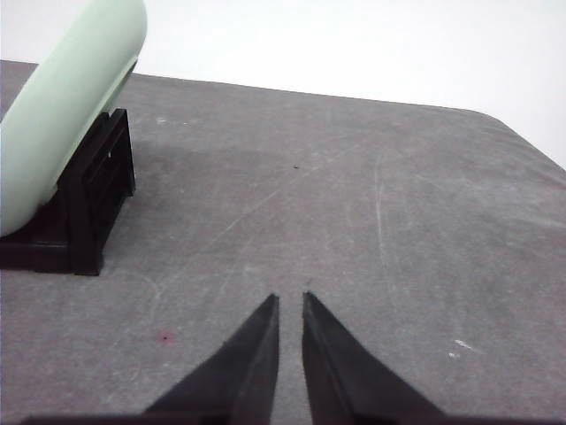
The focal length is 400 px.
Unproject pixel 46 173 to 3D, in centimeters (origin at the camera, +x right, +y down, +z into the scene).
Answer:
(-13.2, -2.1, 21.8)

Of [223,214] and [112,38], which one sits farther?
[223,214]

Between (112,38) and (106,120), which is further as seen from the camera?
(106,120)

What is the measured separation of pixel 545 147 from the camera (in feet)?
2.50

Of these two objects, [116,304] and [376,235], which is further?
[376,235]

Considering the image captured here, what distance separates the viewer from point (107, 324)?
249 mm

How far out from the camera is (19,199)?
0.22m

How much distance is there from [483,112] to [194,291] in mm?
658

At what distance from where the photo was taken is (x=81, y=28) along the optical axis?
20.0 cm

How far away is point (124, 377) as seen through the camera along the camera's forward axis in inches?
8.73

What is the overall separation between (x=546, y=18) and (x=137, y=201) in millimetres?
684

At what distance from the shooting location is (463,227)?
0.40 m

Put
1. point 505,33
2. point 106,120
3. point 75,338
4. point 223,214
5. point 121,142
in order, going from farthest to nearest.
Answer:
1. point 505,33
2. point 223,214
3. point 121,142
4. point 106,120
5. point 75,338

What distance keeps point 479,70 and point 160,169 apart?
56.4cm

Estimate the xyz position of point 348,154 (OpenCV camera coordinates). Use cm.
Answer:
(7.5, -7.3, 51.2)

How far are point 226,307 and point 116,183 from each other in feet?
0.46

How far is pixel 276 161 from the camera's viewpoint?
468 mm

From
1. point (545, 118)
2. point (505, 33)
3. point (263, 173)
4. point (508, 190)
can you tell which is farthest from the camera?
point (545, 118)

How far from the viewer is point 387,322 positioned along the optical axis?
0.28 meters

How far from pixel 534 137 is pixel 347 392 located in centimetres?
83.0

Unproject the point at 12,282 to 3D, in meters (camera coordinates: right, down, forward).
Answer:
(-0.185, 0.048, 0.268)

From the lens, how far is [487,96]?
2.325 feet

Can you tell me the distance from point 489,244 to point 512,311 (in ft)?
0.28
